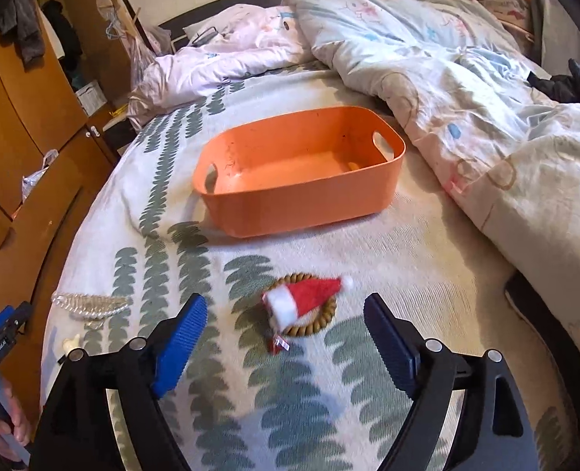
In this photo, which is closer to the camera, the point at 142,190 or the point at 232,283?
the point at 232,283

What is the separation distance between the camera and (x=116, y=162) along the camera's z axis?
4.185ft

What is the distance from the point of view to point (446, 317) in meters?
0.155

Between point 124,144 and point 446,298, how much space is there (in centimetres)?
169.7

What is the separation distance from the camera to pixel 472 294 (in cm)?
15.8

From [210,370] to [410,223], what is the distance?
0.224 metres

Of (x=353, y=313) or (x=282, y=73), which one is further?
(x=282, y=73)

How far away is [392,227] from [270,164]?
0.591 feet

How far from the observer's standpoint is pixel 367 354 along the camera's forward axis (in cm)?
15.1

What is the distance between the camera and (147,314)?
224mm

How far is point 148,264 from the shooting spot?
274 millimetres

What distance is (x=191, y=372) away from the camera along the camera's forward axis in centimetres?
16.9

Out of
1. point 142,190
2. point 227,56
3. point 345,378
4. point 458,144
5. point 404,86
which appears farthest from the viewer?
point 227,56

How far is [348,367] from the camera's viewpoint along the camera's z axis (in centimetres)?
14.7

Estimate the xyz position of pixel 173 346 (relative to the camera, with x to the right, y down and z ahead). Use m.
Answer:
(-0.043, 0.041, 0.075)

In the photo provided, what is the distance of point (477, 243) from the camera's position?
0.181m

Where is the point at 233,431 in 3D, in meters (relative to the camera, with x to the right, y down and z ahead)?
(-0.040, 0.142, 0.127)

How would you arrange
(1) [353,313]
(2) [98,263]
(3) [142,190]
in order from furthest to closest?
1. (3) [142,190]
2. (2) [98,263]
3. (1) [353,313]

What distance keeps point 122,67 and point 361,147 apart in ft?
5.653

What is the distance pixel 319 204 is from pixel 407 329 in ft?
0.448

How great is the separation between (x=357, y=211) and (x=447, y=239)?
0.310ft

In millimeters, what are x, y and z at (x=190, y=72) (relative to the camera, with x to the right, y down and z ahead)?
(-308, -511, 576)

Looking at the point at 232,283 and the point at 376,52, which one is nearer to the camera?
the point at 232,283
